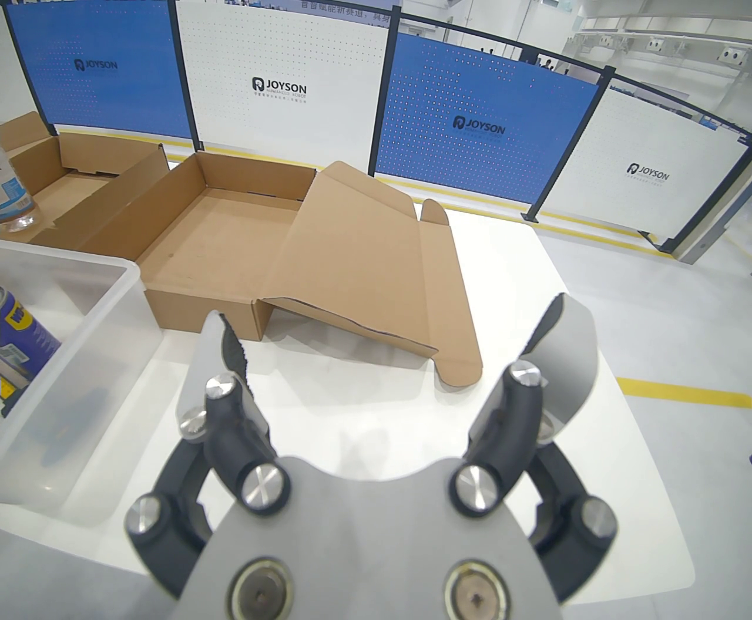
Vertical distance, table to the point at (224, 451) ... 204 millimeters.
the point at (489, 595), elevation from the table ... 221 millimeters.
